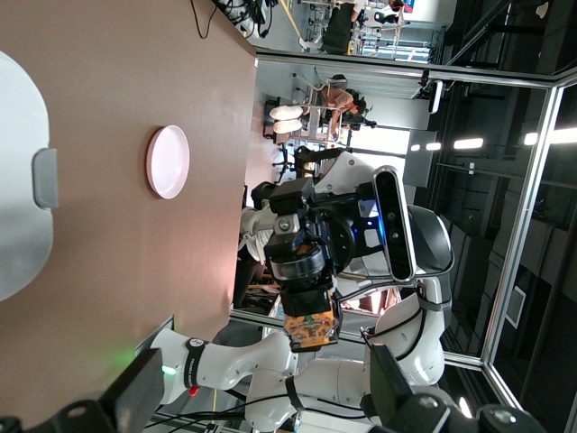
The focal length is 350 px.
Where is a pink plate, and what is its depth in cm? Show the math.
Pixel: (169, 153)
Edges: (168, 126), (168, 198)
Size in the image = 198 - 126 = 72 px
Real size ≈ 18.5 cm
Depth = focal length * real size / size in the image = 350 * 18.5 / 72 = 89.9 cm
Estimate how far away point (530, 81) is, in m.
1.24
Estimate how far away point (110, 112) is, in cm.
67.2
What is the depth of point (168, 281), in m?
1.01
